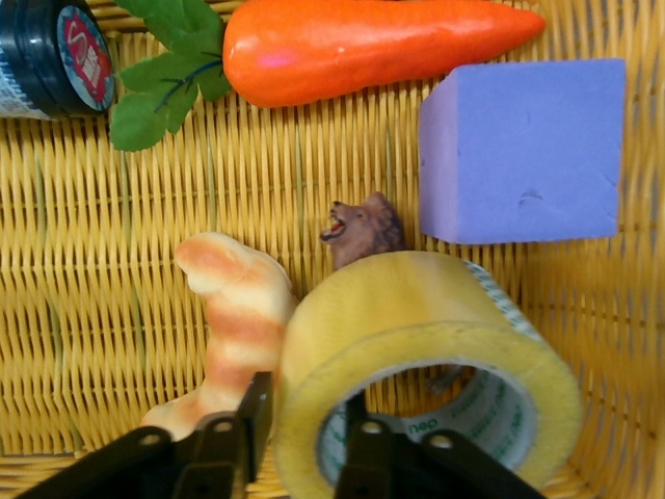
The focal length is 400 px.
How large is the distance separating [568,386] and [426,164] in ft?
0.348

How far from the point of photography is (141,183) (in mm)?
202

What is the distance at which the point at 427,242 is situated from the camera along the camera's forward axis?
20.3cm

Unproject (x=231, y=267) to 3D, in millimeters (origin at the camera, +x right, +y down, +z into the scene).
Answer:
(-47, 8, 181)

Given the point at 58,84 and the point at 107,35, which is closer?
the point at 58,84

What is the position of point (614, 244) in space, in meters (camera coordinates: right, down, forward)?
(0.115, -0.002, 0.164)

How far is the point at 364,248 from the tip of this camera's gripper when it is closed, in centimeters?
6.6

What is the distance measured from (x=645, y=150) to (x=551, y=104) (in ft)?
0.150

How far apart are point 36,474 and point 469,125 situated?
0.276m

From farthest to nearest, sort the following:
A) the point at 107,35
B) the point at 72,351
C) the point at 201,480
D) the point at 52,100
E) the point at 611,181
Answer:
the point at 72,351 → the point at 107,35 → the point at 52,100 → the point at 611,181 → the point at 201,480

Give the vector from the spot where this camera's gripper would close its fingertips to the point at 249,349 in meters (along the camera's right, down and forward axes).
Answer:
(-0.027, -0.016, 0.012)

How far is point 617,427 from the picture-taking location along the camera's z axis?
170 millimetres

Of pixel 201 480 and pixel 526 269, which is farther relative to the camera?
pixel 526 269

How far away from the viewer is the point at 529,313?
0.679 ft

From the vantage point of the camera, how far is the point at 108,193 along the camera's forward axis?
0.207 m

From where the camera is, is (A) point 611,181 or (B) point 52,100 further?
(B) point 52,100

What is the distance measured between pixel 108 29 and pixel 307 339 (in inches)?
6.80

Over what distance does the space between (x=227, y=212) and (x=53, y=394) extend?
0.457 feet

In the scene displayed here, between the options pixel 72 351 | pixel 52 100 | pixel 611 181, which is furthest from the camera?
pixel 72 351

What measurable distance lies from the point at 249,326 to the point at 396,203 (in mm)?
92

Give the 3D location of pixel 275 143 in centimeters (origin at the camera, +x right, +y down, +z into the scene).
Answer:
(-2.9, -5.3, 19.8)

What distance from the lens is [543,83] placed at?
0.451ft

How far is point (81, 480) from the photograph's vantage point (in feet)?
0.310

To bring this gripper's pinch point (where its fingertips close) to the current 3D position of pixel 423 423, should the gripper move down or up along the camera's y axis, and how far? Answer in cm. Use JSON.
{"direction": "down", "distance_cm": 2.8}

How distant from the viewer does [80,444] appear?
0.727 feet

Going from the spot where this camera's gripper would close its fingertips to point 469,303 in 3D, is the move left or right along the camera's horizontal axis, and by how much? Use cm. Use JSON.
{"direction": "right", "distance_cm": 5.6}

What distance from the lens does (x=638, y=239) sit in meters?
0.155
